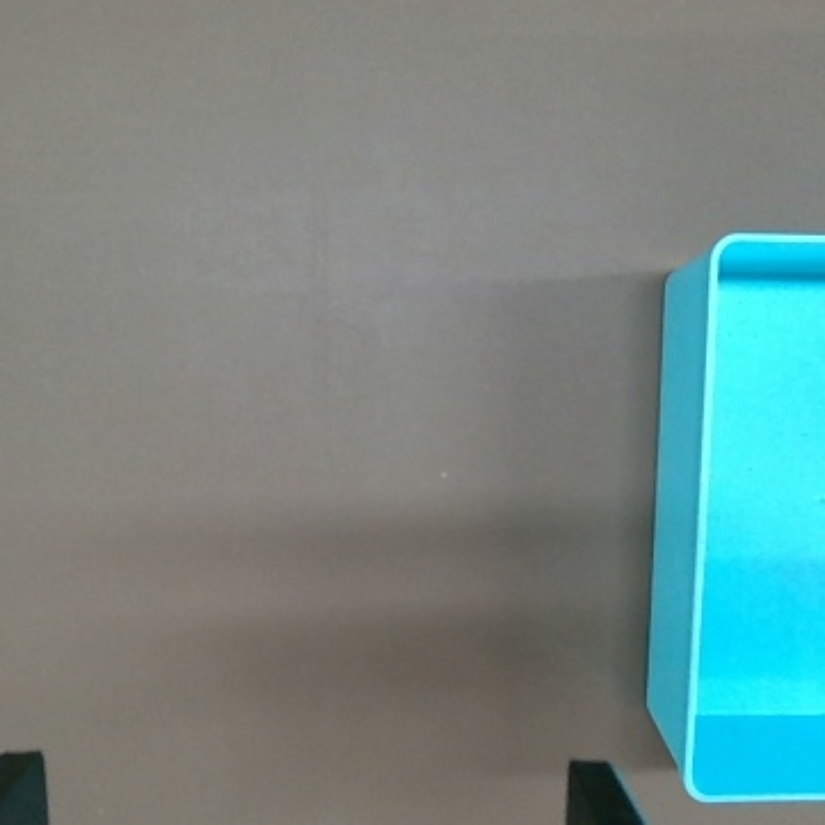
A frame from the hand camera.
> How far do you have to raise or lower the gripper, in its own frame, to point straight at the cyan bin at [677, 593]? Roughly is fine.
6 cm down
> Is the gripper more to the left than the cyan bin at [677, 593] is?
Yep
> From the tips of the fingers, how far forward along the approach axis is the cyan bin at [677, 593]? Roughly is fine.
36 cm
